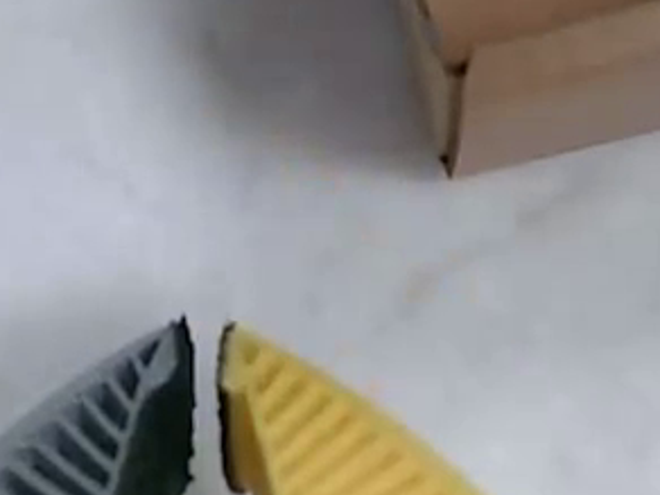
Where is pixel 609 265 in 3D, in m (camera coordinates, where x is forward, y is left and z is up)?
(0.163, -0.043, -0.003)

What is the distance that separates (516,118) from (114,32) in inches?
2.97

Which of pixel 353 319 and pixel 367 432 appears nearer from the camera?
pixel 367 432

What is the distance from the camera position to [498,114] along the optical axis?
5.54 inches

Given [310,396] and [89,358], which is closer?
[310,396]

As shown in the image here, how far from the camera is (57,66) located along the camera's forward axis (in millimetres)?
178

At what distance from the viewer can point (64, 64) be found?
0.583 feet

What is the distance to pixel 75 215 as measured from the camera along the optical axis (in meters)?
0.17

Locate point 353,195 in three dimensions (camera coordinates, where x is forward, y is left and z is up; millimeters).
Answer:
(169, -4, 9)

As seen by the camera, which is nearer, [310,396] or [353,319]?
[310,396]

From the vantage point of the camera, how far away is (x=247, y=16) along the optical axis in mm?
176

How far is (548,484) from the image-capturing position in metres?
0.16

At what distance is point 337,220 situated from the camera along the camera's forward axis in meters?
0.17

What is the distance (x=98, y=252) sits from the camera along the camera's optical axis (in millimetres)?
171

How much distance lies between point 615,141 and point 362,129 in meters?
0.04

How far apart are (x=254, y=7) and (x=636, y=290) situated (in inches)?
3.10

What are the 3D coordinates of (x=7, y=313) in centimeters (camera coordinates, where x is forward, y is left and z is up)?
(17.1, 5.5, -1.1)

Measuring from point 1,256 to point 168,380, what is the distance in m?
0.07

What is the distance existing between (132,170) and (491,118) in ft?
0.21

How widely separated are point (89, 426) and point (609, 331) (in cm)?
8.5

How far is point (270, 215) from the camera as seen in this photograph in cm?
17.0
